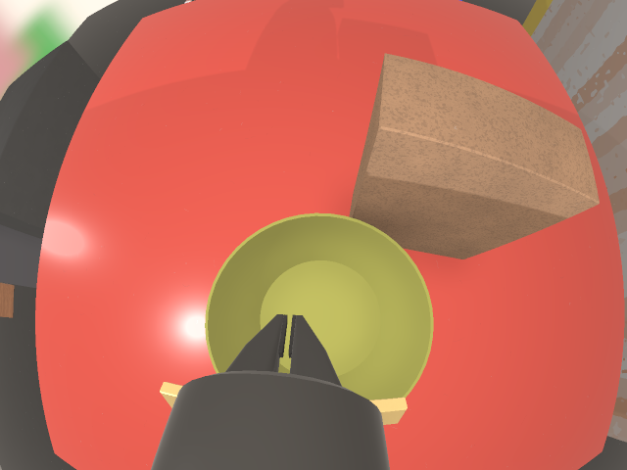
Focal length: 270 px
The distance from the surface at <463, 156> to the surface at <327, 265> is 0.18 m.
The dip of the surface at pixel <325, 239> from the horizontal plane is 76 degrees.
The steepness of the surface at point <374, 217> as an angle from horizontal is 90 degrees.
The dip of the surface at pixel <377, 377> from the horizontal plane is 74 degrees.
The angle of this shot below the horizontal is 76 degrees.
